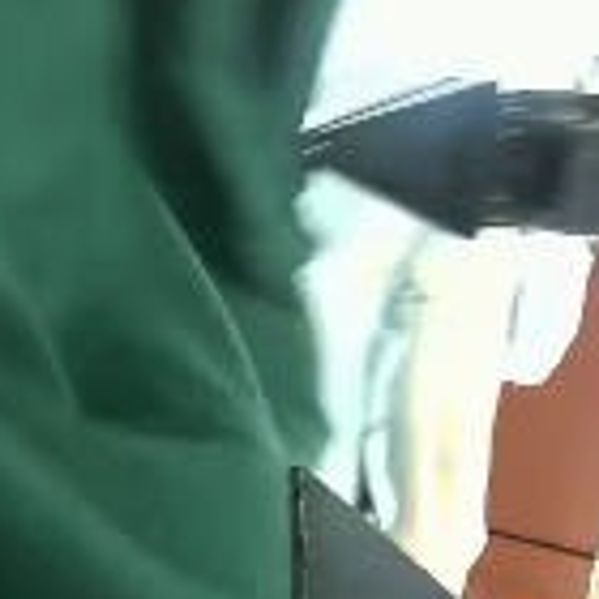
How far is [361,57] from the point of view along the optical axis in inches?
20.29

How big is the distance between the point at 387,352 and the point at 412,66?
18.8cm

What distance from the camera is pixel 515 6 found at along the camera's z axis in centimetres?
78.5

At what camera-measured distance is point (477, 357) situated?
903mm

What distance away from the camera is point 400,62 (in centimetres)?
57.0

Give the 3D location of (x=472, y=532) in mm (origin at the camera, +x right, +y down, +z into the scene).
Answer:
(146, 197, 862)

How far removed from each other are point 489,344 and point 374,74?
466 millimetres

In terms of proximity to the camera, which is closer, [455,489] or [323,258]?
[323,258]

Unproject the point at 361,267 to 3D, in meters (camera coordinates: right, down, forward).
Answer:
(0.036, -0.018, 0.595)

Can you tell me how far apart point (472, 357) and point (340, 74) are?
434 millimetres

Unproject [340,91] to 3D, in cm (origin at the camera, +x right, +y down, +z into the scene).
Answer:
(2.0, -10.0, 49.9)

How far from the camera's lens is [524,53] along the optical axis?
82.6 centimetres

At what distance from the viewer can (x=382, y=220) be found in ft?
2.015

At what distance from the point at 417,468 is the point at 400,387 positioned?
6.6 centimetres

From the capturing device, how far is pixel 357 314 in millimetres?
608

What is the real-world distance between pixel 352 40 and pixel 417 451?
0.306 meters

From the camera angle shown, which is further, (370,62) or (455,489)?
(455,489)

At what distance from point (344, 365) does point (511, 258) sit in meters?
0.432

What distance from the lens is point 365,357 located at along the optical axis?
64.1 cm

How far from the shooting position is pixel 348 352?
0.608 meters

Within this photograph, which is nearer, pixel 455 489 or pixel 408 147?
pixel 408 147
